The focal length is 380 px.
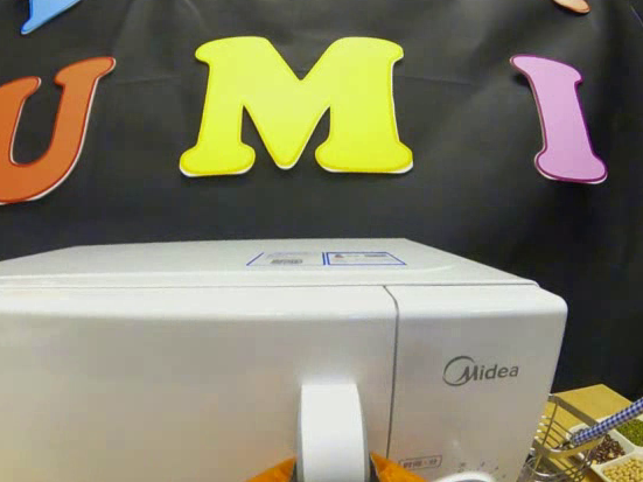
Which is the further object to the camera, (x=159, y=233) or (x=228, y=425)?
(x=159, y=233)

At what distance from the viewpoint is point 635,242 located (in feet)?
1.781

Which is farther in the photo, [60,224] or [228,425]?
[60,224]

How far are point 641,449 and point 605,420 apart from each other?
0.161 m

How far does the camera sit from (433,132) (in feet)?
1.803

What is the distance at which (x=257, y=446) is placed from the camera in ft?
0.383

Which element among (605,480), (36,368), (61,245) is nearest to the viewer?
(36,368)

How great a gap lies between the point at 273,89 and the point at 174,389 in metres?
0.539

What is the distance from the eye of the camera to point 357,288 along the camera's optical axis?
0.131 metres

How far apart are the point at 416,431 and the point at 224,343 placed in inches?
3.16

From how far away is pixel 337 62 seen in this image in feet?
1.801

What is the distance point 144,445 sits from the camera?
0.116 meters

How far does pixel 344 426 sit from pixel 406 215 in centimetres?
46.8

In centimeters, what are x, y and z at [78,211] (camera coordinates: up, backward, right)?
(6.8, -50.0, -38.2)

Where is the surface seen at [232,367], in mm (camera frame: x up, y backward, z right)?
(-47, -116, -30)

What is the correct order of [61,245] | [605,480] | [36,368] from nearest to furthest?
[36,368]
[605,480]
[61,245]

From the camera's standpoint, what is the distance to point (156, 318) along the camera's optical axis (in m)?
0.114

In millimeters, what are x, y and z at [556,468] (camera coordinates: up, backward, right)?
(-209, -210, 198)

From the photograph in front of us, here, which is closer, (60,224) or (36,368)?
(36,368)

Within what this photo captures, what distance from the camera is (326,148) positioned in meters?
0.540

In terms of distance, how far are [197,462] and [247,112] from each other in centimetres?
53.6

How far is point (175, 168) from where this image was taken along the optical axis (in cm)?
52.4

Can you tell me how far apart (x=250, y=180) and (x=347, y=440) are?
48.2 cm
